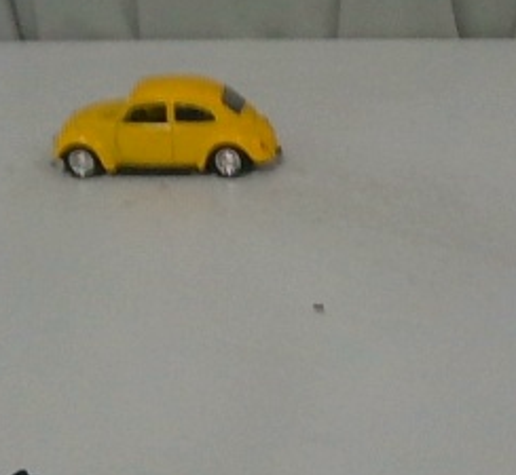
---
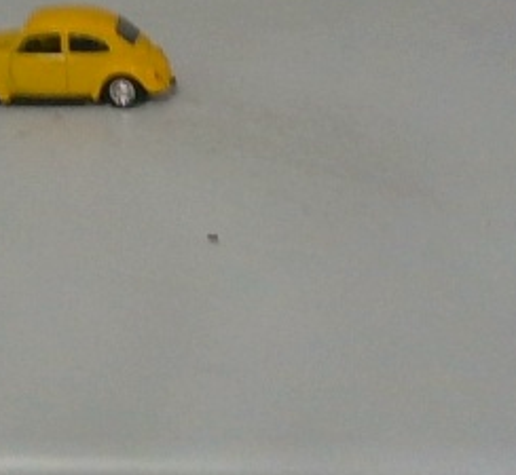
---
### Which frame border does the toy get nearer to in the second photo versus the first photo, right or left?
Left

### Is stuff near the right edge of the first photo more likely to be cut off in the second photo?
No

